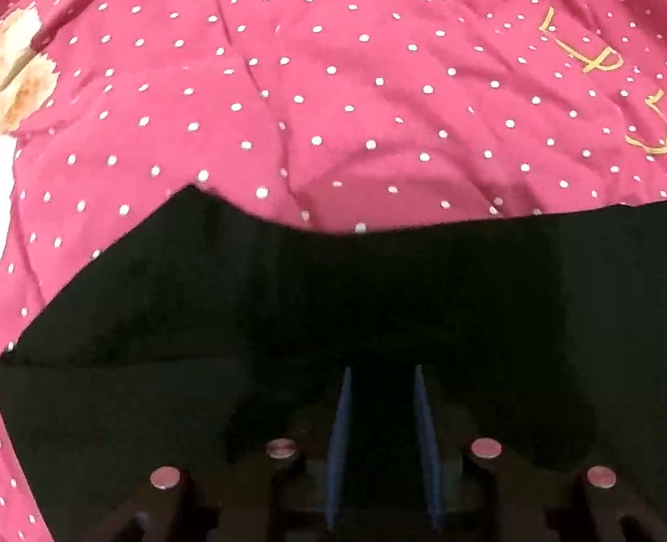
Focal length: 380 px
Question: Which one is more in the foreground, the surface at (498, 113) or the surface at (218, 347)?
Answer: The surface at (218, 347)

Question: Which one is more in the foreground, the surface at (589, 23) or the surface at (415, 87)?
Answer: The surface at (415, 87)

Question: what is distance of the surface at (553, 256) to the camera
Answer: 125 mm

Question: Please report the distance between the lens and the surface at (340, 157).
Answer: 136 mm

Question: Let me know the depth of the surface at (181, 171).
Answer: 124 mm

